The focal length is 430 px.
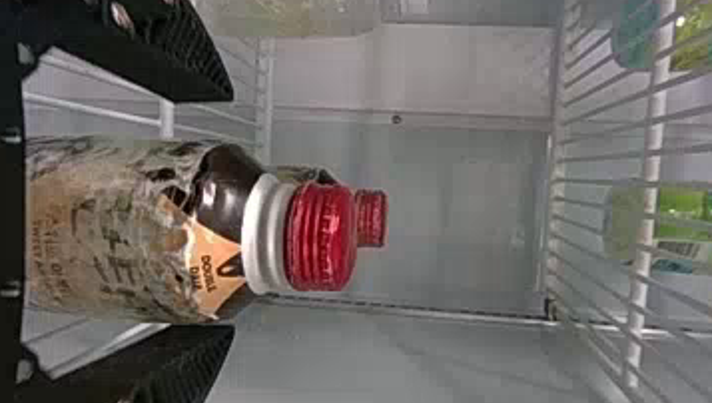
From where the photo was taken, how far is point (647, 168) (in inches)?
8.87

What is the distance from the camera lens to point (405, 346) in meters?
0.326

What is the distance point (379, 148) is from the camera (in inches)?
17.15

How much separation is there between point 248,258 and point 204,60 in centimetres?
8.0

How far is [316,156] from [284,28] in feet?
0.570

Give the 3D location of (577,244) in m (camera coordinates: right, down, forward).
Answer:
(0.184, 0.036, 0.346)

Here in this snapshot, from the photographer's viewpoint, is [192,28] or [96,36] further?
[192,28]

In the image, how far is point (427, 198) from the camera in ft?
1.419

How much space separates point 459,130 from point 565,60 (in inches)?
4.41

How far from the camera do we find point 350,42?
0.427 m

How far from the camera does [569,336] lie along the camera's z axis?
0.348 meters

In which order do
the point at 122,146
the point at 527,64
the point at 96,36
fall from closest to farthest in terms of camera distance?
1. the point at 96,36
2. the point at 122,146
3. the point at 527,64

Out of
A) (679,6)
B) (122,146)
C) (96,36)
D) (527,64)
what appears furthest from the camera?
(527,64)

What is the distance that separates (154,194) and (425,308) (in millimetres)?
311

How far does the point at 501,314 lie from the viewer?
0.388m

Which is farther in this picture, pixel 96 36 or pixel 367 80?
pixel 367 80

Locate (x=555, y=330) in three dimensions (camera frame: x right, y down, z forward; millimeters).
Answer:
(174, 113, 364)

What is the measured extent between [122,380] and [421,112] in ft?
1.168

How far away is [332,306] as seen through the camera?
0.408 meters

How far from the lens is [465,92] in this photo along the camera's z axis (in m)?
0.411

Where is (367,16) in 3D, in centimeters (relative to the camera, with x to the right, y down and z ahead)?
(0.8, -11.5, 27.2)

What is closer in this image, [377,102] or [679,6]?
[679,6]

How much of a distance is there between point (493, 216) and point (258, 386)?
0.888ft
